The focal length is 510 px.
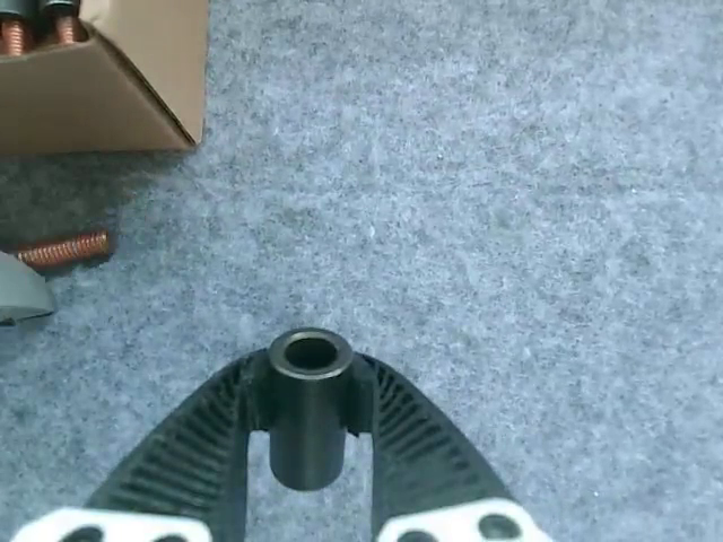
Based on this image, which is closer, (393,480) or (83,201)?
(393,480)

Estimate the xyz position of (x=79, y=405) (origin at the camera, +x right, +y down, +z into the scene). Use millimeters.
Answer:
(-86, 45, 163)

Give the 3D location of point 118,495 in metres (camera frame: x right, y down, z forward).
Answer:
(-0.036, 0.036, 0.081)

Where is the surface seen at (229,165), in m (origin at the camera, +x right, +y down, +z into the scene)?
(-0.041, -0.033, 0.172)

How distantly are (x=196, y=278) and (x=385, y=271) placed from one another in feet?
0.202

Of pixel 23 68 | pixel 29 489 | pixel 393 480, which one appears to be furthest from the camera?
pixel 29 489

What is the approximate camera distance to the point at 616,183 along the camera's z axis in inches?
6.50

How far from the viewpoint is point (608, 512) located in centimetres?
15.0

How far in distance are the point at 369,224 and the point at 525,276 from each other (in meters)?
0.052

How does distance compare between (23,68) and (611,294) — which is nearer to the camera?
(23,68)

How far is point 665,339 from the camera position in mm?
156

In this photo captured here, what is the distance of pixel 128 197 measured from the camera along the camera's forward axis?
0.173m

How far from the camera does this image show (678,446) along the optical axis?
15.1 cm

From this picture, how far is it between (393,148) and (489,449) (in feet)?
0.325

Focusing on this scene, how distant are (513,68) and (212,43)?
10.3 centimetres

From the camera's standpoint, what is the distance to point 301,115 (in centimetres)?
17.4

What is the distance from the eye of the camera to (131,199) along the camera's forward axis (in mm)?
173

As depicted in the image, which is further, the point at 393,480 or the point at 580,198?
the point at 580,198

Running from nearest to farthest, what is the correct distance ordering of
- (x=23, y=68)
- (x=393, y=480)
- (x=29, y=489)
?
(x=393, y=480)
(x=23, y=68)
(x=29, y=489)

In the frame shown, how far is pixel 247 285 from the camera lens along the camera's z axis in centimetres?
16.5

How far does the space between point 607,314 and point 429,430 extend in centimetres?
9.0

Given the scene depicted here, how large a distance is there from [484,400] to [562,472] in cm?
3.0

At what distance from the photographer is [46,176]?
0.578ft
